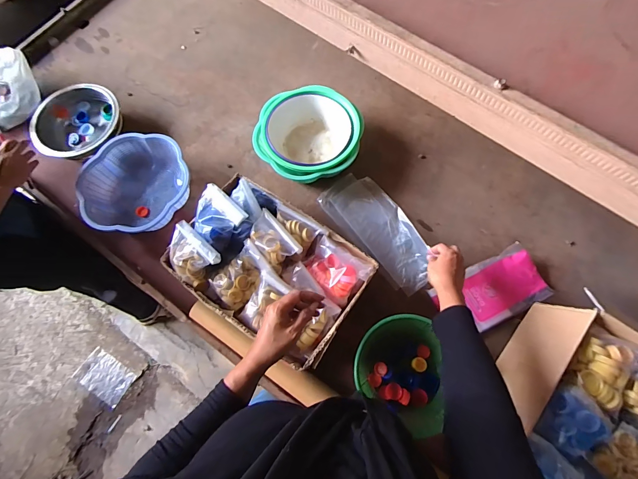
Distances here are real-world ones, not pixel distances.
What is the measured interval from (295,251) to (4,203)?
2.140 ft

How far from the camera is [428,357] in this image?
68.6 cm

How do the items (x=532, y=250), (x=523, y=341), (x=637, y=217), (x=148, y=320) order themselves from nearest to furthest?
(x=637, y=217) → (x=523, y=341) → (x=532, y=250) → (x=148, y=320)

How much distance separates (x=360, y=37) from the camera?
472 millimetres

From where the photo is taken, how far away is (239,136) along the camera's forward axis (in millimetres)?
885

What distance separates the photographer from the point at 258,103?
909mm

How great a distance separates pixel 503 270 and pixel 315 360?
0.467m

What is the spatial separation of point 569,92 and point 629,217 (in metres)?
0.175

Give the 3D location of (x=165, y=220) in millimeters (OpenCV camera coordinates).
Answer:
(-355, -44, 754)

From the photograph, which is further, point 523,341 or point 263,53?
point 263,53

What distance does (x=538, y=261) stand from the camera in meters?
0.758

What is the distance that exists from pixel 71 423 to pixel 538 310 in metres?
1.691

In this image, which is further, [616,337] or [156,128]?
[156,128]

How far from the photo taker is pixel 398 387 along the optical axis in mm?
666

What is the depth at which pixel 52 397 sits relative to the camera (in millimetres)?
1319

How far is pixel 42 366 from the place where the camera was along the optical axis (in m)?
1.337

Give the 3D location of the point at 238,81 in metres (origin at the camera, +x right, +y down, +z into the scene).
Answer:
(-0.232, -0.457, 0.942)

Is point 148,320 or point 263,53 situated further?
point 148,320

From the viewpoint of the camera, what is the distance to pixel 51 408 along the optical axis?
4.303ft

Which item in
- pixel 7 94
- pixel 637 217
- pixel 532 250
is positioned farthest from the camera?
pixel 7 94

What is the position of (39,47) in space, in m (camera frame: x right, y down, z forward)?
(-0.842, -0.578, 0.984)

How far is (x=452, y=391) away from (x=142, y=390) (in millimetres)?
1340

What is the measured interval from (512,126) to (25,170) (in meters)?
0.958
